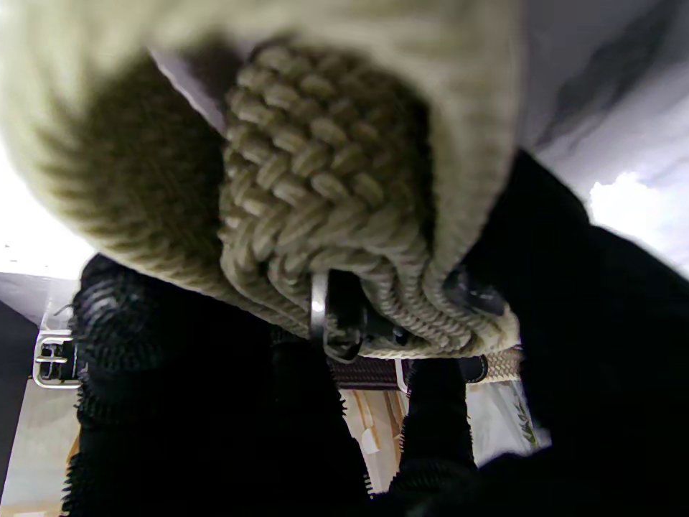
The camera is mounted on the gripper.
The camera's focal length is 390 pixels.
pixel (558,112) depth - 7.8 cm
pixel (51,469) minus pixel (628,80) depth - 41.4 cm
distance from camera to pixel (253,206) - 5.7 cm
spatial distance pixel (628,80) to pixel (372,209) - 5.2 cm
pixel (48,436) minus pixel (372,209) depth - 44.3 cm
pixel (656,64) observed depth - 6.8 cm
